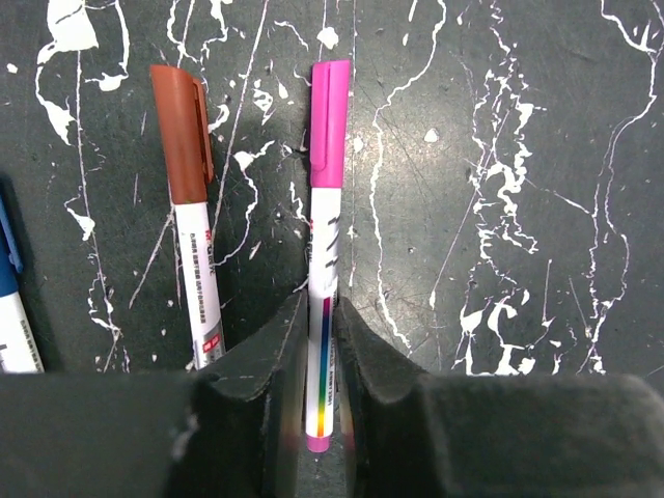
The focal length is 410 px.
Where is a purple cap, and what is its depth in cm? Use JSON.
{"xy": [330, 78], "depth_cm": 12.4}
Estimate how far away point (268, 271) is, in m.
0.15
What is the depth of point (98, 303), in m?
0.14
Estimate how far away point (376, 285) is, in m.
0.15
